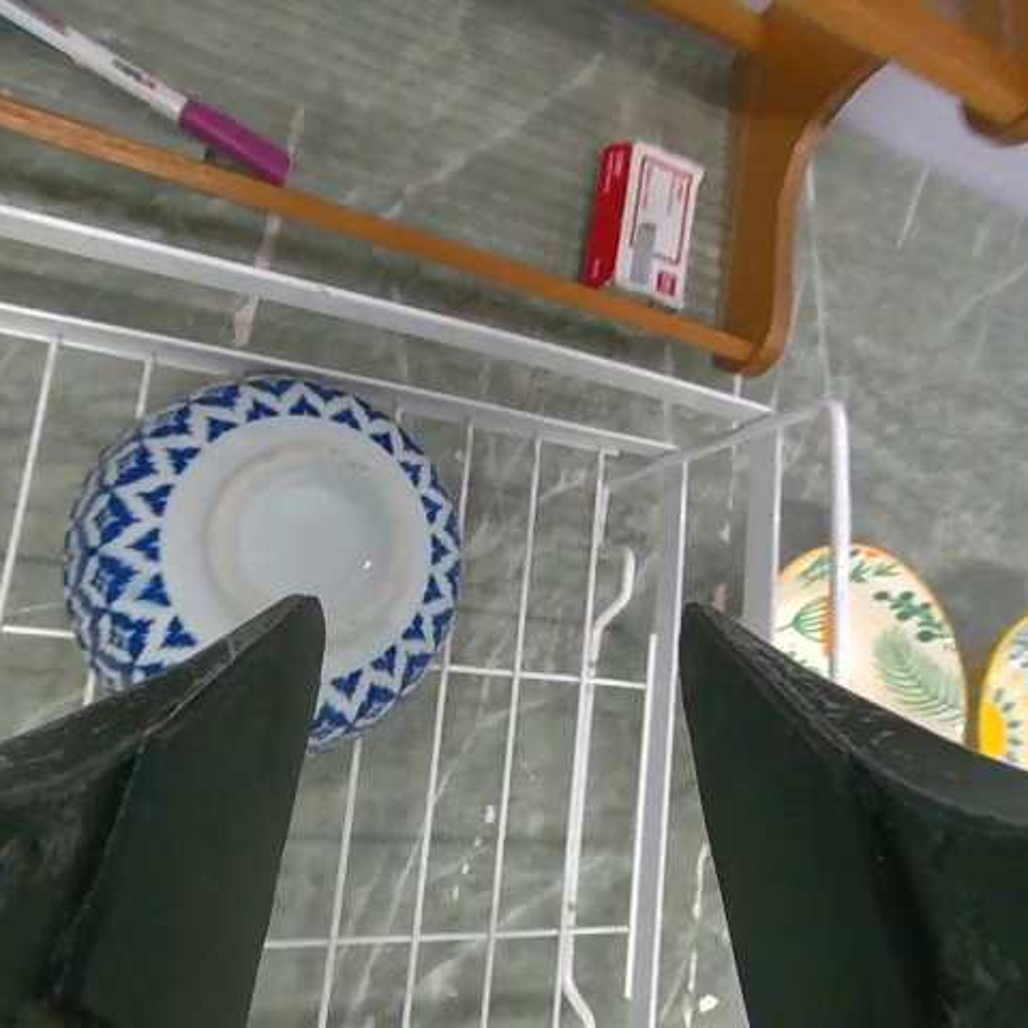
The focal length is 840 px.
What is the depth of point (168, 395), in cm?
29.6
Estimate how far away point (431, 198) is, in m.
0.350
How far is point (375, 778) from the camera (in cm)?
30.5
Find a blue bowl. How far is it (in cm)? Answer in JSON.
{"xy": [266, 547], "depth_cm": 20.3}
